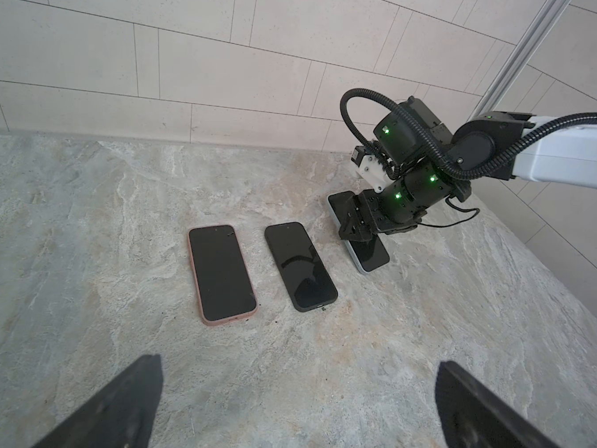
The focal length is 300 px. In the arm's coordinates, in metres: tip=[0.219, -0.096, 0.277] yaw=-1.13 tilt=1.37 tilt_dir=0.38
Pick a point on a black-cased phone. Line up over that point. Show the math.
Black-cased phone: at (300, 267)
Spot straight below the gripper: below the image
Error right in the image ≈ 0.079 m
Error up in the image ≈ 0.261 m
Image right, in the arm's axes = (cos(yaw), sin(yaw)) = (cos(-1.13), sin(-1.13)) = (0.427, -0.904)
Image up, in the arm's axes = (-sin(yaw), cos(yaw)) = (0.904, 0.427)
Move = error right * image right + error up * image up = 0.079 * (0.427, -0.904) + 0.261 * (0.904, 0.427) = (0.270, 0.040) m
New position = tip + move = (0.219, -0.096) + (0.270, 0.040) = (0.489, -0.056) m
Length of the move = sqrt(0.270^2 + 0.040^2) = 0.273 m
Already lined up (within 0.02 m)? 0.273 >= 0.02, so no
